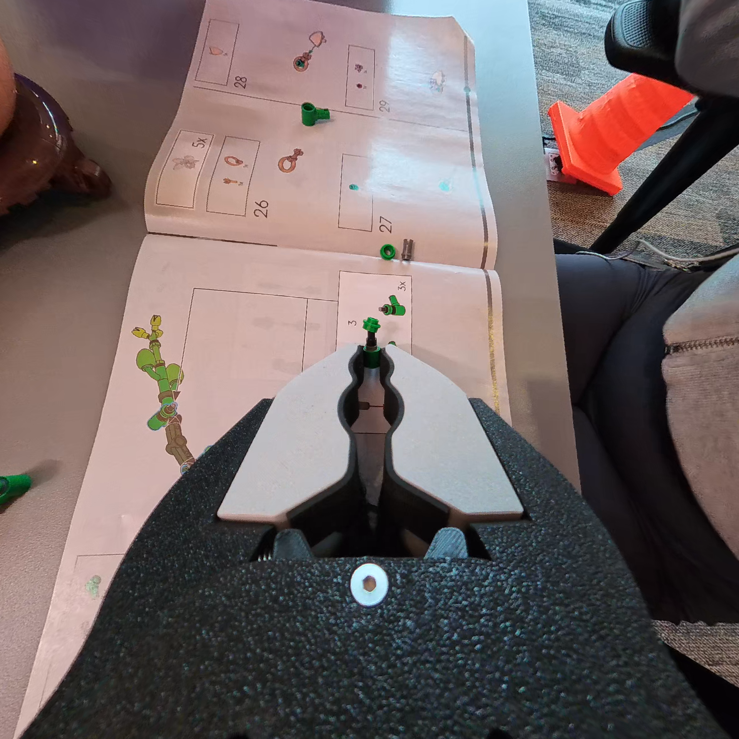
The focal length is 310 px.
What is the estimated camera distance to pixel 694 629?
2.621 ft

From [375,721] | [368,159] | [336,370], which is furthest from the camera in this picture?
[368,159]

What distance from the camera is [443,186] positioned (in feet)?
0.587

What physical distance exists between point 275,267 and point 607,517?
0.326 m

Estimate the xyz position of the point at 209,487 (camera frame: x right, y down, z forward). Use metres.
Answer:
(-0.036, 0.027, 0.070)

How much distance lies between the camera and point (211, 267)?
147mm

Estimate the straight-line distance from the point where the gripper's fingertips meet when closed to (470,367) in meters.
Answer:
0.050

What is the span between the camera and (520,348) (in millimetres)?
158

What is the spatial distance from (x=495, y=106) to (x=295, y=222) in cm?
16.2

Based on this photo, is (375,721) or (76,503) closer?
(375,721)

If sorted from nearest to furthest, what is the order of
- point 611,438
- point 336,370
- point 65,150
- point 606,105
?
point 336,370 → point 65,150 → point 611,438 → point 606,105

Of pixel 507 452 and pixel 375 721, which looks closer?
pixel 375 721

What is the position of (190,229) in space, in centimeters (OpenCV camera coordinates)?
(-8.6, -6.8, 15.0)

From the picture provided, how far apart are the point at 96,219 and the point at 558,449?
0.797 feet

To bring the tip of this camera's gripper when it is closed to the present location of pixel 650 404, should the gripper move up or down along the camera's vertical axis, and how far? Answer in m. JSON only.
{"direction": "down", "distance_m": 0.036}

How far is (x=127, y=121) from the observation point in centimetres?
16.3

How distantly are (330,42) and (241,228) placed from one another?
0.151 meters

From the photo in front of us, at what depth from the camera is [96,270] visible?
0.140m

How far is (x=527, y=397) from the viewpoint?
151 mm

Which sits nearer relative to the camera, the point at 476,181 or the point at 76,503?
the point at 76,503

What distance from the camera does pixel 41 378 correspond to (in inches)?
4.92

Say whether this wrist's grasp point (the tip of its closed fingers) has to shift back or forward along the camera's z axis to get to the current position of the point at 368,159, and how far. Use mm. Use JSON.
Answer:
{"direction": "forward", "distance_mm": 33}

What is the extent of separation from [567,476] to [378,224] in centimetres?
15.5

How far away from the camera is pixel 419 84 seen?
0.656 ft

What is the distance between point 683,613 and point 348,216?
1.378 feet

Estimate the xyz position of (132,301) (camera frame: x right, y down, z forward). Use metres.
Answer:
(-0.105, -0.030, 0.137)

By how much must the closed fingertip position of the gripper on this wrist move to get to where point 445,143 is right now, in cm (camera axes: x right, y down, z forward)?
(4.6, -12.9, 4.5)
